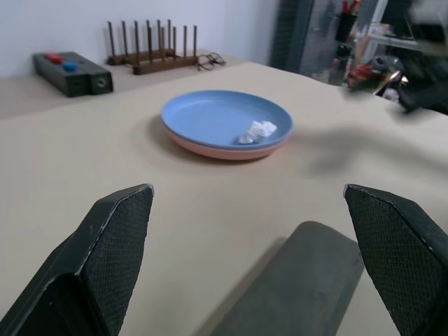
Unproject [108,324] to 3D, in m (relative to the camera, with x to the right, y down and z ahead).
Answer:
(-0.028, 0.037, 0.065)

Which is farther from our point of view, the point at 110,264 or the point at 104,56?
the point at 104,56

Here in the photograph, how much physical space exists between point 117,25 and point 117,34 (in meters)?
0.020

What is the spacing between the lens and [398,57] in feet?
1.002

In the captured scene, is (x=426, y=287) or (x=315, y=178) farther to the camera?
(x=315, y=178)

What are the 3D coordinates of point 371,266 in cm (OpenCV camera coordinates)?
(4.5, 3.0, 8.4)

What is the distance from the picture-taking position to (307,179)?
335 mm

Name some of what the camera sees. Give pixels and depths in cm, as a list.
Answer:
- salmon pink plate (210, 148): 33.3 cm

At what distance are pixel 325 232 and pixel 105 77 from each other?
470 millimetres

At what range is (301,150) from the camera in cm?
39.4

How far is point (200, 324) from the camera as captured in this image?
0.182 metres

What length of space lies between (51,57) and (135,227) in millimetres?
585

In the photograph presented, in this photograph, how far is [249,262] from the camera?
0.744 ft

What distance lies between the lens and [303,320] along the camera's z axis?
162 mm

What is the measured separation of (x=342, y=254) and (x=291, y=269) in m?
0.046

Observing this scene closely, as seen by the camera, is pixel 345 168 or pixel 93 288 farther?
pixel 345 168

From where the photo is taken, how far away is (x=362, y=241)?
0.292 feet

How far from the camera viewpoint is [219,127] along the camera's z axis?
1.379 ft
